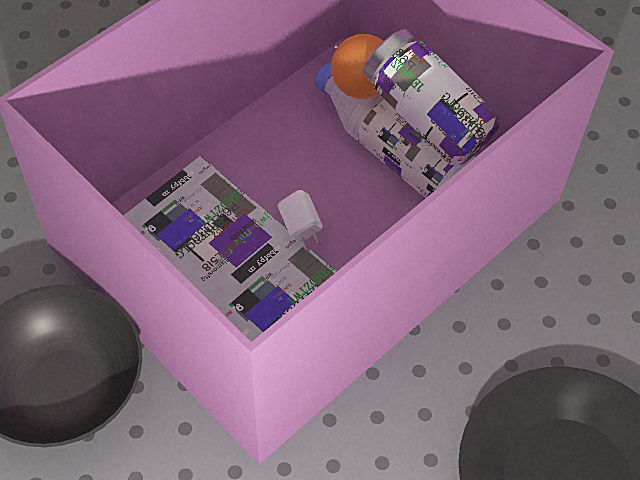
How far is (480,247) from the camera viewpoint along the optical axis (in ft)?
3.313

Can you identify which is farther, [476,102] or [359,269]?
[476,102]

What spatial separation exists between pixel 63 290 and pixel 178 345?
143 mm

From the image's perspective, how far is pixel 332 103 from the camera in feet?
3.794

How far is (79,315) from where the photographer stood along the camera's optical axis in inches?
39.43

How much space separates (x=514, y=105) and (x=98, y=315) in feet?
1.421

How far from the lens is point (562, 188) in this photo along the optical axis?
108.3 cm

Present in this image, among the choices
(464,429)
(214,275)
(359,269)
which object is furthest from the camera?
(214,275)

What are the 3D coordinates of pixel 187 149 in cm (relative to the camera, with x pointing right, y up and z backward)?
(-13.3, 9.1, -112.2)

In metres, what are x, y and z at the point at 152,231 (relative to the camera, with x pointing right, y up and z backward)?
(-0.157, 0.008, -1.044)

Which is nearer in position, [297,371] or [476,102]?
[297,371]

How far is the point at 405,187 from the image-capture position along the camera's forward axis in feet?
3.619

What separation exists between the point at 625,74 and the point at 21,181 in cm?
63.8

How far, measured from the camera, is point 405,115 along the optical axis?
3.262 ft

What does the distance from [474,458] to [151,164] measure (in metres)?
0.420

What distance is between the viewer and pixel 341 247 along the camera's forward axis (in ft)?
3.495

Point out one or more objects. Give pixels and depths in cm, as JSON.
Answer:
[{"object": "charger", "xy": [300, 217], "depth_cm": 102.6}, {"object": "bowl", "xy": [64, 364], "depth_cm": 99.4}]

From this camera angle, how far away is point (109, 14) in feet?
3.998
